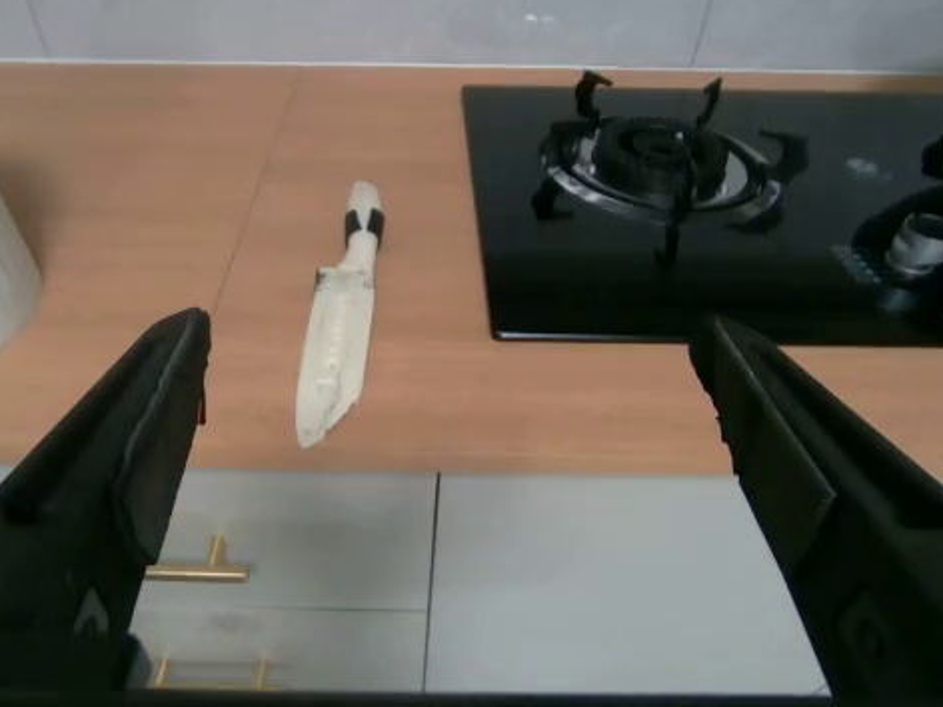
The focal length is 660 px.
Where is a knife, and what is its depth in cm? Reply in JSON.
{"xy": [336, 330], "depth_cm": 41.4}
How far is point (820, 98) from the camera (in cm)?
71.7
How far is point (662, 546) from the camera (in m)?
0.467
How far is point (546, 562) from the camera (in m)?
0.492
